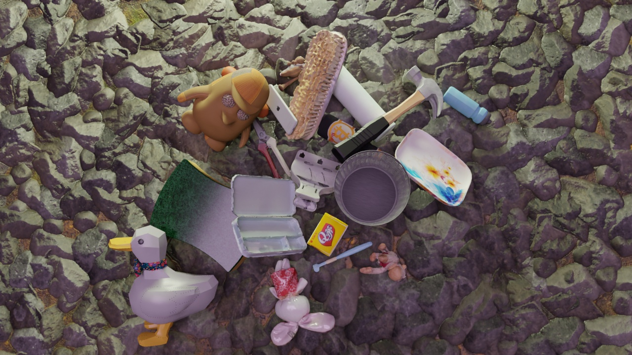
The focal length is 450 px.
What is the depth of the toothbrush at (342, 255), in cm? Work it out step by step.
Edges: (313, 269), (371, 241)
Real size parallel to the image plane ≈ 15.6 cm
Size in the image = √((371 − 313)² + (269 − 241)²) = 64 px
Distance from the camera = focal length × real size / size in the image = 450 × 15.6 / 64 = 109.7 cm
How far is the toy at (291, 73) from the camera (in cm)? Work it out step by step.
Edges: (304, 58), (278, 87)
Real size parallel to the image plane ≈ 9.8 cm
Size in the image = √((304 − 278)² + (87 − 58)²) = 39 px
Distance from the camera = focal length × real size / size in the image = 450 × 9.8 / 39 = 113.1 cm
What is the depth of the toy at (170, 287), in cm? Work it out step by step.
Edges: (134, 232), (167, 340)
Real size parallel to the image plane ≈ 26.1 cm
Size in the image = √((167 − 134)² + (340 − 232)²) = 113 px
Distance from the camera = focal length × real size / size in the image = 450 × 26.1 / 113 = 103.9 cm
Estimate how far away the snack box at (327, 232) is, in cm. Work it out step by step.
Edges: (337, 218), (318, 250)
Real size parallel to the image plane ≈ 8.7 cm
Size in the image = √((337 − 318)² + (250 − 218)²) = 37 px
Distance from the camera = focal length × real size / size in the image = 450 × 8.7 / 37 = 105.8 cm
